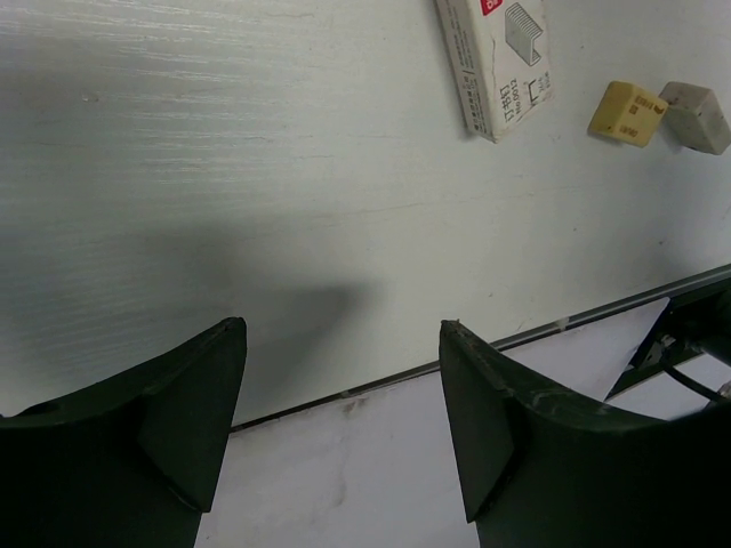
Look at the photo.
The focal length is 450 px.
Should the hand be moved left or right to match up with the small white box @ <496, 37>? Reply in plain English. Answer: Going by the photo, right.
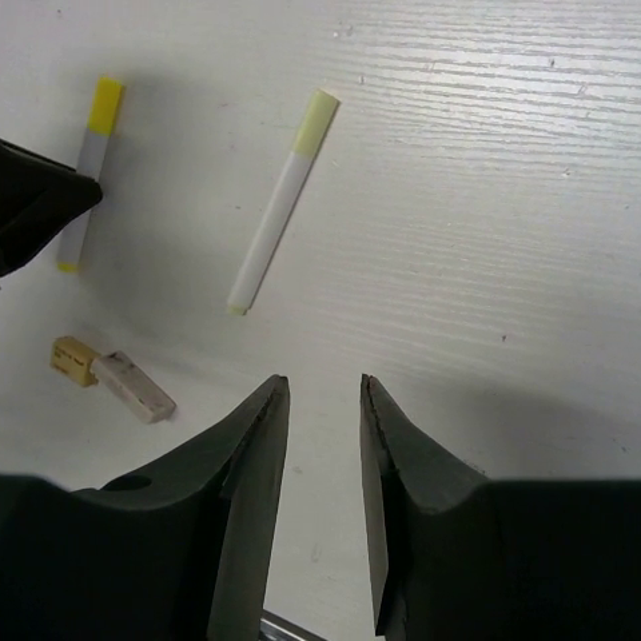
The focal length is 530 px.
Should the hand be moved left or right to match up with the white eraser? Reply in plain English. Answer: Going by the photo, left.
